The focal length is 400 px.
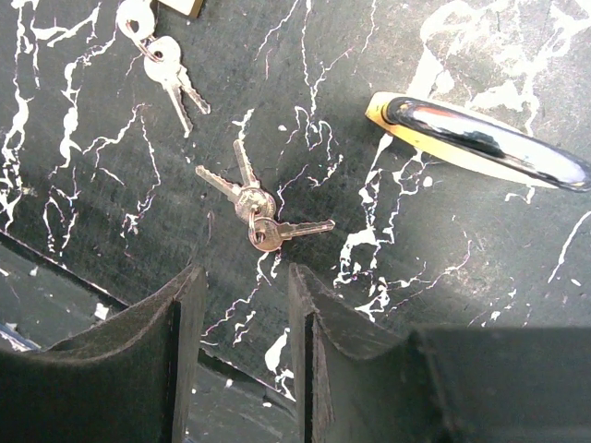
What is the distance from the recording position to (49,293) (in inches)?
9.98

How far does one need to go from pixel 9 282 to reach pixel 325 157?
0.231 metres

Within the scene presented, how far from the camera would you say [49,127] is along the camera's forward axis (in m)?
0.218

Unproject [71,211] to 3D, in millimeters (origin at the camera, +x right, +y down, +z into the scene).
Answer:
(-134, -6, 230)

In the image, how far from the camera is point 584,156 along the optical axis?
0.175m

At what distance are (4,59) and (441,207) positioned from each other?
0.248 m

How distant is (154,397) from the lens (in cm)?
7.9

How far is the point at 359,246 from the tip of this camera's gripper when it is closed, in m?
0.075

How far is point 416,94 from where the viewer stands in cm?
18.0

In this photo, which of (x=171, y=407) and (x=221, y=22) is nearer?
(x=171, y=407)

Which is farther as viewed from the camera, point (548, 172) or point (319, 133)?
point (319, 133)

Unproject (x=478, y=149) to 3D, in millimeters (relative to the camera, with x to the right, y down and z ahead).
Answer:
(43, -17, 98)

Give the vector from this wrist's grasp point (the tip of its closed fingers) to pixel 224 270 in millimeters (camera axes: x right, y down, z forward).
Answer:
(-20, 8, 73)

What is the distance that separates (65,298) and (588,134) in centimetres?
29.6

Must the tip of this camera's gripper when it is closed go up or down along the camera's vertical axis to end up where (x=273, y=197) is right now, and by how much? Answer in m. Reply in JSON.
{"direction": "up", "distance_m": 0.032}

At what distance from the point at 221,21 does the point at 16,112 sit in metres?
0.135

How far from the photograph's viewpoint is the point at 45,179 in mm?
228

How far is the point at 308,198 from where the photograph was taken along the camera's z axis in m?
0.201

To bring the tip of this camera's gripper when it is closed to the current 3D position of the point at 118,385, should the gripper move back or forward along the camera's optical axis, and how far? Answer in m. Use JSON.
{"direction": "back", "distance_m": 0.089}

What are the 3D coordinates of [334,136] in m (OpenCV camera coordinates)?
(0.018, -0.040, 0.191)

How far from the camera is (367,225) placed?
0.199 meters

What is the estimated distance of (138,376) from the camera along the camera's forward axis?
0.224 ft

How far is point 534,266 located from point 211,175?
0.525 ft

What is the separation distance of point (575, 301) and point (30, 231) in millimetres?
300

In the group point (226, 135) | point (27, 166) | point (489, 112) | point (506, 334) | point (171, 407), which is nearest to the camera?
point (506, 334)

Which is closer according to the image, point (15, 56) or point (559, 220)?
point (559, 220)

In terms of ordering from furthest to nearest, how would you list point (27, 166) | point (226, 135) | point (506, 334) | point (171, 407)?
point (27, 166) → point (226, 135) → point (171, 407) → point (506, 334)
